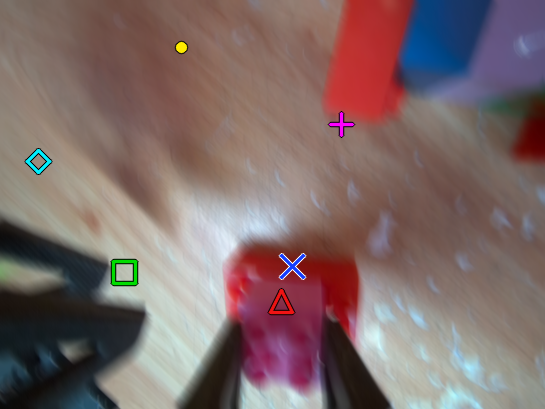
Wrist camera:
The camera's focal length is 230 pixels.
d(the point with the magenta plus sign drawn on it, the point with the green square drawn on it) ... 16 cm
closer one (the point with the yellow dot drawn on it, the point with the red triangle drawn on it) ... the point with the red triangle drawn on it
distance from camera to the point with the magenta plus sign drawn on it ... 10 cm
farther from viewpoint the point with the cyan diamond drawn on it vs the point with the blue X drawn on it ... the point with the cyan diamond drawn on it
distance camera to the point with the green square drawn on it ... 16 cm
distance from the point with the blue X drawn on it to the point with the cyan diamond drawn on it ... 18 cm
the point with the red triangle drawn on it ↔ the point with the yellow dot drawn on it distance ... 12 cm
